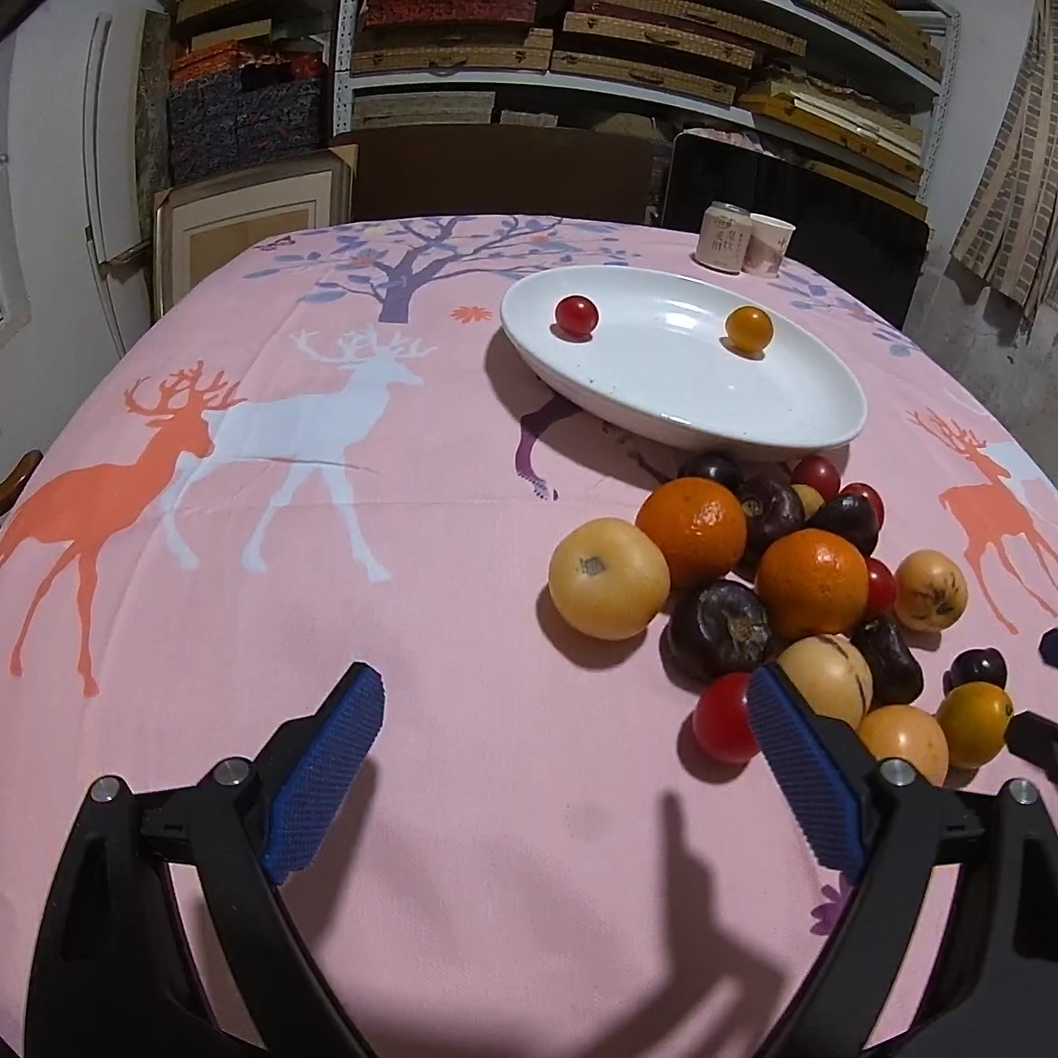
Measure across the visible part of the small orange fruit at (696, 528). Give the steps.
Actual size ≈ 4.2 cm
Opposite edges: (669, 482), (724, 575)
Size in the image = √((724 - 669)² + (575 - 482)²) = 108 px
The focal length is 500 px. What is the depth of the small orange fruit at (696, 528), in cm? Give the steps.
Depth = focal length · actual size / size in the image = 500 · 4.2 / 108 = 19.4 cm
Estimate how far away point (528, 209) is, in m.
1.167
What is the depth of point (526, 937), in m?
0.104
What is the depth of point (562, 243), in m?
0.547
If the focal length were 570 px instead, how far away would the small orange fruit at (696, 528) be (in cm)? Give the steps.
Depth = focal length · actual size / size in the image = 570 · 4.2 / 108 = 22.2 cm
